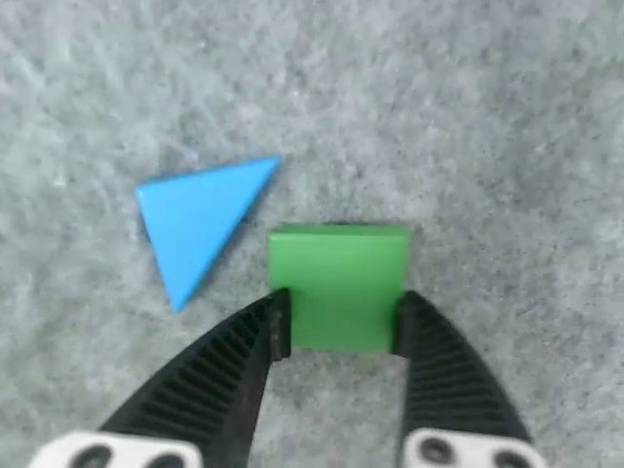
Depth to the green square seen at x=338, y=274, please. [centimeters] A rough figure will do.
11 cm
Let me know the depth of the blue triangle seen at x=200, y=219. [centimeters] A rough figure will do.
10 cm
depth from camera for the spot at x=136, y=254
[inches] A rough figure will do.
4 in
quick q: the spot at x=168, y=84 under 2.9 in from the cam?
no
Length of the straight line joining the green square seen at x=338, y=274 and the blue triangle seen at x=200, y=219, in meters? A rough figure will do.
0.04 m
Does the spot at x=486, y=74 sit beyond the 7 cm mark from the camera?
yes
